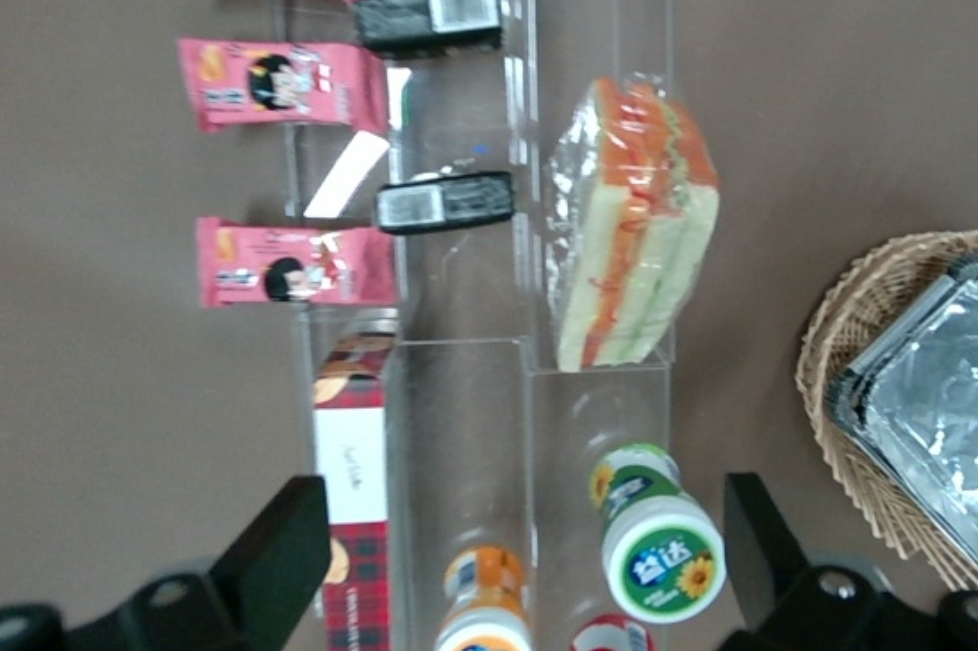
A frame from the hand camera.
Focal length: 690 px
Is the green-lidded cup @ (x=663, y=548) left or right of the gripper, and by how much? Right by 4.8 centimeters
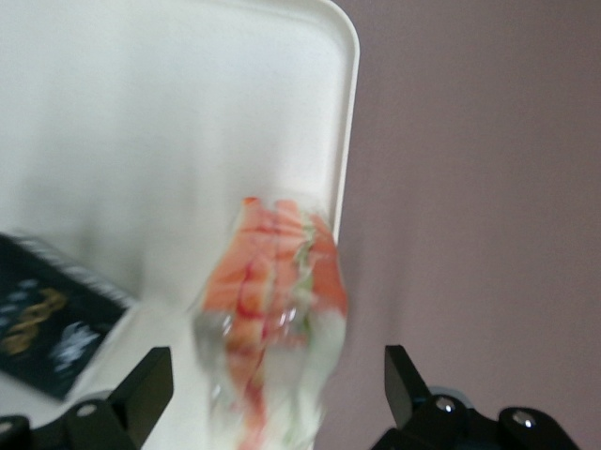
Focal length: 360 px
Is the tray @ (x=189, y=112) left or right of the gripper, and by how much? Left by 5.8 centimeters
